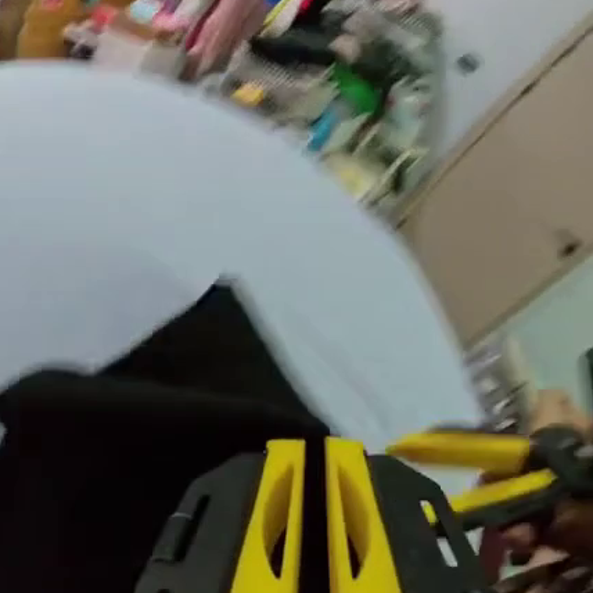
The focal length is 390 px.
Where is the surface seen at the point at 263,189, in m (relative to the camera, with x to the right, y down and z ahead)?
(-0.057, -0.194, 0.714)

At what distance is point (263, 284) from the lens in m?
0.52

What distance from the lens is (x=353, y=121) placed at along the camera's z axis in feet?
6.55

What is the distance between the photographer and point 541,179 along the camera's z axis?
2055 millimetres

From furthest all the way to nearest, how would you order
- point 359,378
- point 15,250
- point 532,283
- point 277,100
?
point 532,283
point 277,100
point 359,378
point 15,250

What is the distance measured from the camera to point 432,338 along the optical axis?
2.248ft

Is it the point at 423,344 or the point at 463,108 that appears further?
the point at 463,108

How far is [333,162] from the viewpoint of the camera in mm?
2104

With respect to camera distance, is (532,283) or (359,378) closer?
(359,378)

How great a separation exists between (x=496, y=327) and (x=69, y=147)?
8.262 feet

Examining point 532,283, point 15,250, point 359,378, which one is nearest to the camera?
point 15,250

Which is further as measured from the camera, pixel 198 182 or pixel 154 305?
pixel 198 182

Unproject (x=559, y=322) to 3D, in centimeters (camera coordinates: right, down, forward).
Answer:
(165.0, 4.4, 219.3)

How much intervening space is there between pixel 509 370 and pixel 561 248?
904 mm

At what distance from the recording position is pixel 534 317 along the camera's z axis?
7.486 ft

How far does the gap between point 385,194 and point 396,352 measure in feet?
6.12

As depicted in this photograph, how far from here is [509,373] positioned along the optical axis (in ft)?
5.99

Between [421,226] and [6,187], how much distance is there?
233.0 cm

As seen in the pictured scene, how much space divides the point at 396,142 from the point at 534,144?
0.79 metres

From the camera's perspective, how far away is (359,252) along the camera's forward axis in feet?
2.42

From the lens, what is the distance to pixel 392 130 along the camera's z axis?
2.07 meters

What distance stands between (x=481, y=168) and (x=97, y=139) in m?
2.17

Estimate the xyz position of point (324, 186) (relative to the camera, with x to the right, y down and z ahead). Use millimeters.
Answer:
(59, -244, 873)
